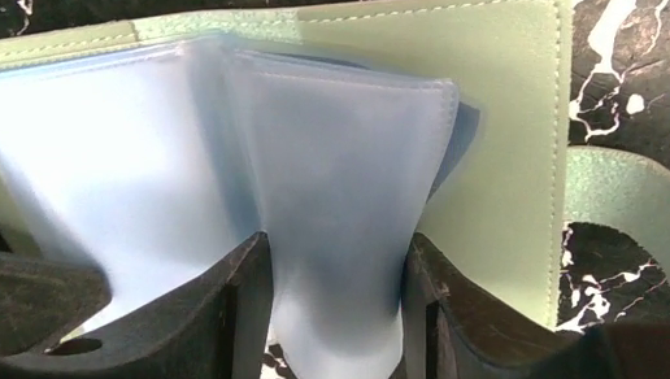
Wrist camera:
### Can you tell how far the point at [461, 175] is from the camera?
5.4 in, roughly.

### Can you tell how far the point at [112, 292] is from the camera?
6.8 in, roughly.

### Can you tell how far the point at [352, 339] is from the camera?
6.2 in, roughly.

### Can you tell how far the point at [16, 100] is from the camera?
5.7 in, roughly.

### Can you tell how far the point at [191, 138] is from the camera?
5.7 in, roughly.

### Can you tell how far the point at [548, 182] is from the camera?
5.4 in, roughly.

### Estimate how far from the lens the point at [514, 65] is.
Maybe 4.9 in.

